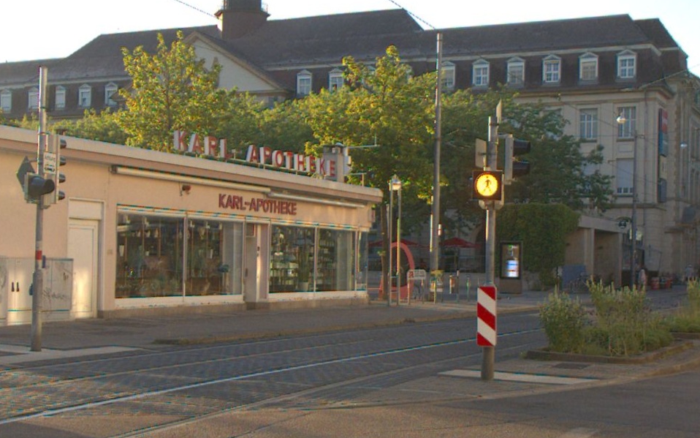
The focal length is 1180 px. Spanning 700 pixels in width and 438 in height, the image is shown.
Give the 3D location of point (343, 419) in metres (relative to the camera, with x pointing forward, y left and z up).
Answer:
(10.68, 0.06, -1.73)

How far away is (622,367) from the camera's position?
1682 cm

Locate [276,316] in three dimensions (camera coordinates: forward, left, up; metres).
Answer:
(29.68, 1.86, -2.36)

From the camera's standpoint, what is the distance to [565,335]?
1940cm

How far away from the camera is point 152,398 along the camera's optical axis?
11881mm

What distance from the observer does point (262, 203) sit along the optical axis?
35.6 meters

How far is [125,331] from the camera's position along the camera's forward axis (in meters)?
22.6

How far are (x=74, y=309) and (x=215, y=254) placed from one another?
878 centimetres

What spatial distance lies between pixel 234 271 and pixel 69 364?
19086 mm

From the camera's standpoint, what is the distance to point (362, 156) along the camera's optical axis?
4816 cm

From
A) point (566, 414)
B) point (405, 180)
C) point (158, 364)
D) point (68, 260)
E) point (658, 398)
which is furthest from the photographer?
point (405, 180)

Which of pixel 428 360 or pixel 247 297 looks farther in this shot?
pixel 247 297

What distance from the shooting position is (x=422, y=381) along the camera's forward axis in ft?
45.8

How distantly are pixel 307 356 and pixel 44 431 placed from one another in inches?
345

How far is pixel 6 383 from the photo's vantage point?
1304 cm

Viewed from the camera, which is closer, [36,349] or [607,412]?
[607,412]

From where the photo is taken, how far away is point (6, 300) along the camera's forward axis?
79.0 ft

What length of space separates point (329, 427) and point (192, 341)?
1090 cm

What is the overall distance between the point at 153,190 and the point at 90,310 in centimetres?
371

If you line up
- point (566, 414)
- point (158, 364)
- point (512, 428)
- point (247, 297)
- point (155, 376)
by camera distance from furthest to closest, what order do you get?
point (247, 297) → point (158, 364) → point (155, 376) → point (566, 414) → point (512, 428)

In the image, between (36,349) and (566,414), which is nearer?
(566,414)

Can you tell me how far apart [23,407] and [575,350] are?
10352 millimetres

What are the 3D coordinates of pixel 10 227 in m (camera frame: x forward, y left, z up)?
(24.96, 7.28, -0.17)
